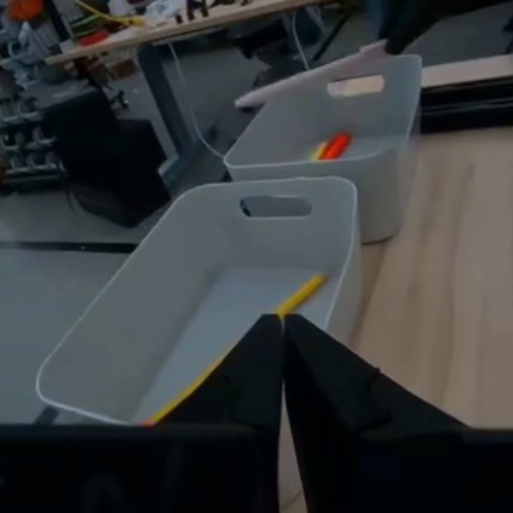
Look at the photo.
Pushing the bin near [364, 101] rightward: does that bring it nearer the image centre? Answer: No
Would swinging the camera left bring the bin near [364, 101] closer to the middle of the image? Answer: No
